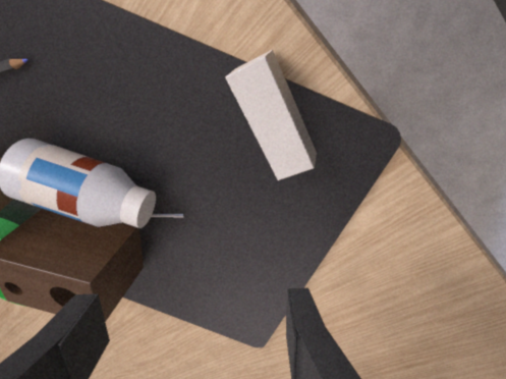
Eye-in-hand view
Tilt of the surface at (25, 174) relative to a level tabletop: 34°
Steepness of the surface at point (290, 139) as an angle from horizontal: 0°
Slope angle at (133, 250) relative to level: 90°
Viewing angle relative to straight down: 34°
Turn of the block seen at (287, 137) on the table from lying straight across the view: 62°
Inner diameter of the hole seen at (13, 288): 16 mm
